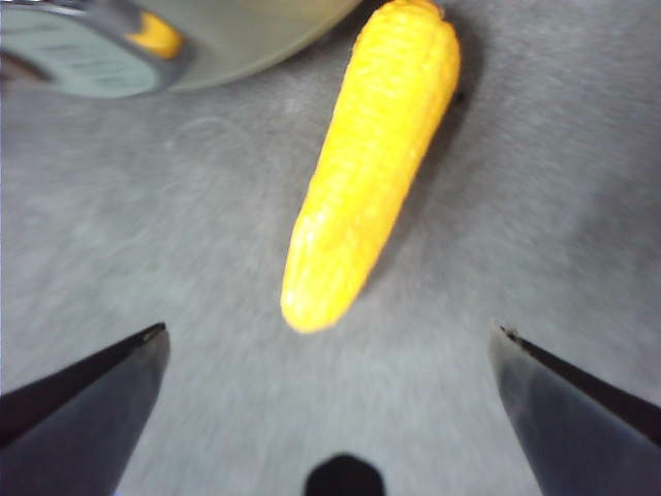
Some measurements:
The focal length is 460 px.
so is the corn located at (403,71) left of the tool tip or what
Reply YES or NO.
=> NO
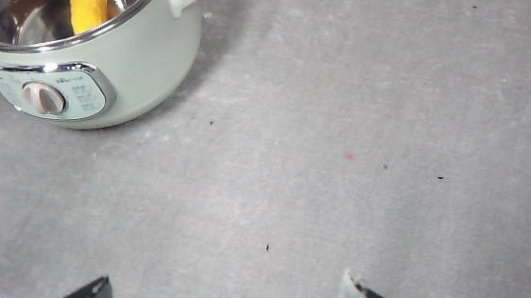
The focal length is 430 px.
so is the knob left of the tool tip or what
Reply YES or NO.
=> YES
